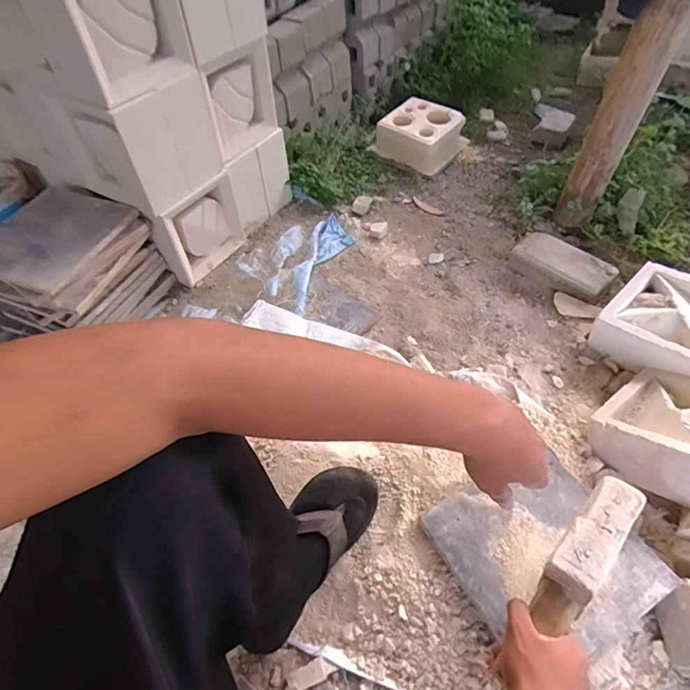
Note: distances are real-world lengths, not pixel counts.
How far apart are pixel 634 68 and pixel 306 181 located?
0.768m

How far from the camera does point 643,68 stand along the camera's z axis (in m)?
0.829

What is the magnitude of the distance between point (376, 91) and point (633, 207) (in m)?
0.924

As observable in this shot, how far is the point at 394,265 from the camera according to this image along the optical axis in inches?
43.49

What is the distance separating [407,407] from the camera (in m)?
0.307

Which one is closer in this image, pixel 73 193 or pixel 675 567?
pixel 675 567

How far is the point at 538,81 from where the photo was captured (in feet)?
5.530

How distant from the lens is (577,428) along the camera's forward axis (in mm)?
774

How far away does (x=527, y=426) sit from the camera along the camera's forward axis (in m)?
0.379

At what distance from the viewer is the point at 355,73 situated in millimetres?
1411

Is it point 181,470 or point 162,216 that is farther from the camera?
point 162,216

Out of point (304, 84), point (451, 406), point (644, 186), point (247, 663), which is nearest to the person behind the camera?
point (451, 406)

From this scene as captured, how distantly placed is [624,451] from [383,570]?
0.425 m

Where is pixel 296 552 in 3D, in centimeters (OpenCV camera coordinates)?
(-5.8, 24.6, 51.9)

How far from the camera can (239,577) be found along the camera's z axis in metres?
0.285

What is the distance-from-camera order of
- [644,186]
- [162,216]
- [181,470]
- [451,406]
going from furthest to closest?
[644,186]
[162,216]
[451,406]
[181,470]

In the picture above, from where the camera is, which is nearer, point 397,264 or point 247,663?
point 247,663

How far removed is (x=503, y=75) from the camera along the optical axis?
5.361 ft

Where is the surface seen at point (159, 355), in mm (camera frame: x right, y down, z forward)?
(-99, 6, 232)

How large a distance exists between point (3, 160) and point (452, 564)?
125.4cm

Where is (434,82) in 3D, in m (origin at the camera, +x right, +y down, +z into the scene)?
(0.325, -0.961, 1.594)

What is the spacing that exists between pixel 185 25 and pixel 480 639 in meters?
1.172

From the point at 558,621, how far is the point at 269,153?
1090 millimetres
